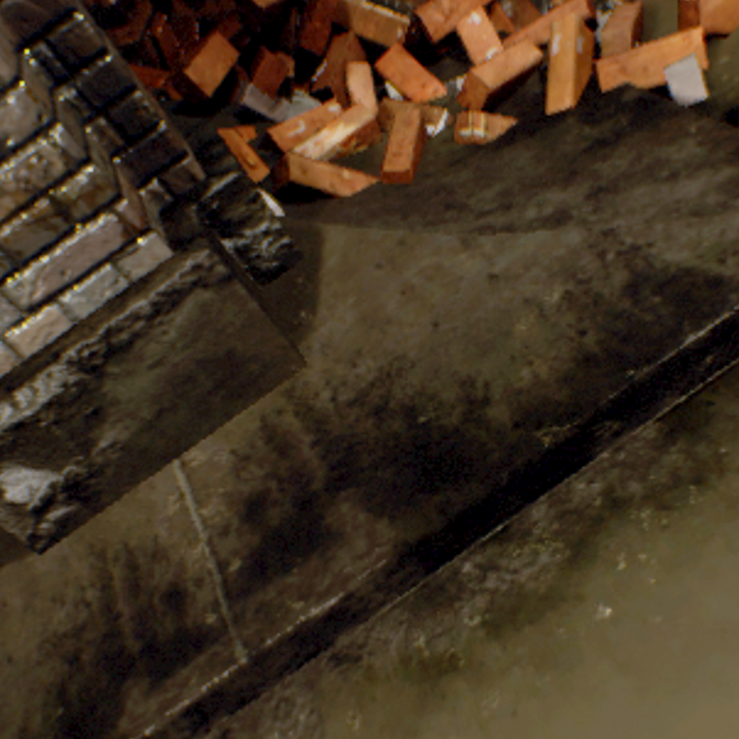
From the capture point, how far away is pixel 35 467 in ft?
6.56

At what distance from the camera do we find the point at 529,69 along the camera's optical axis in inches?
104

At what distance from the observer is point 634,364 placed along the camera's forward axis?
161 cm

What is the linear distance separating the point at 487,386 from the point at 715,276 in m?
0.55

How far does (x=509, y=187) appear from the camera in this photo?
224 cm

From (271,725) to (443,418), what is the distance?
2.49 ft

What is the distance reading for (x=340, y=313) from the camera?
7.06 ft

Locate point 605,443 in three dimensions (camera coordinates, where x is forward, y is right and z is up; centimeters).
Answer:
(164, 51, -16)

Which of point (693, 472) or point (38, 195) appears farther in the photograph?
point (38, 195)

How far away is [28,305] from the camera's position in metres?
1.92

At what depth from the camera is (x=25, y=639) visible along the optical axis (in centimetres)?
198

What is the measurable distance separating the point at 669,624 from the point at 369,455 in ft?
2.54

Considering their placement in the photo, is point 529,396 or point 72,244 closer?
point 529,396

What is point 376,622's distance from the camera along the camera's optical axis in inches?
65.3

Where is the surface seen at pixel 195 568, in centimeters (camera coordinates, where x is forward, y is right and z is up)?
(186, -40, -48)

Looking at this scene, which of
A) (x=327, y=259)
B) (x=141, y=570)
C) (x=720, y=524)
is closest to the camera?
(x=720, y=524)

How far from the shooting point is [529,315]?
1.86m

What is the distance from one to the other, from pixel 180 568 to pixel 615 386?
1.09 m

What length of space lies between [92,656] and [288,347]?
869 mm

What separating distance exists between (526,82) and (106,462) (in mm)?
1796

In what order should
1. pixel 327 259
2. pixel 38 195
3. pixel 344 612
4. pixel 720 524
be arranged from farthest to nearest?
pixel 327 259 → pixel 38 195 → pixel 344 612 → pixel 720 524

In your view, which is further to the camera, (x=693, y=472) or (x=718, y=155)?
(x=718, y=155)

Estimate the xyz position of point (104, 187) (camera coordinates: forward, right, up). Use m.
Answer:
(1.85, -0.57, 0.38)
